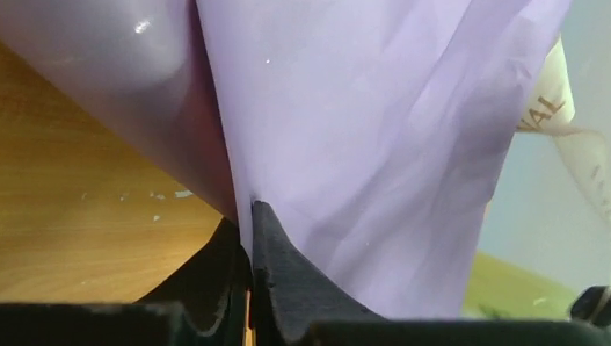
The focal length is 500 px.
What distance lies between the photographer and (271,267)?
9.3 centimetres

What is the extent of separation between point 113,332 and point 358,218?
7.78 inches

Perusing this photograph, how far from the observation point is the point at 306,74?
18.4cm

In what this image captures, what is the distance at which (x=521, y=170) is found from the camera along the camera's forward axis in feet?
2.287

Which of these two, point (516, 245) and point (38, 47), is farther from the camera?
point (516, 245)

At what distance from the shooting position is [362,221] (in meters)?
0.228

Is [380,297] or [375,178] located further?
[380,297]

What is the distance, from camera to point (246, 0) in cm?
15.7

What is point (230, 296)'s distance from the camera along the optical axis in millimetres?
80

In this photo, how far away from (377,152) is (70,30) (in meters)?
0.142

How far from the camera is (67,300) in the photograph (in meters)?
0.145

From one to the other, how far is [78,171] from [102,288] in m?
0.043

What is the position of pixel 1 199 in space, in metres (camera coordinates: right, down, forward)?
(-0.075, 0.007, 0.117)

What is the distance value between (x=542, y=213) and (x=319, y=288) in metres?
0.672

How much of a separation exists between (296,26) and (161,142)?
65mm

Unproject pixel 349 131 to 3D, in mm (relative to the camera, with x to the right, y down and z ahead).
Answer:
(17, -17, 207)

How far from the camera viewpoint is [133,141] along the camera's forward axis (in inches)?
5.70

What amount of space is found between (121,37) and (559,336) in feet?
0.389

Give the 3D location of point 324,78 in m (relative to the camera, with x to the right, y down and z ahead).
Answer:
(0.007, -0.036, 0.191)

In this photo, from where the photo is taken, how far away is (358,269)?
23.1 cm

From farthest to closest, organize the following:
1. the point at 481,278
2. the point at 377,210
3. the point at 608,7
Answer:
the point at 608,7 > the point at 481,278 > the point at 377,210

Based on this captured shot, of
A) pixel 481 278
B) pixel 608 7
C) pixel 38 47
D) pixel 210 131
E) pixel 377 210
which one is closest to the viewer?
pixel 38 47

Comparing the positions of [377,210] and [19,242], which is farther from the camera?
[377,210]
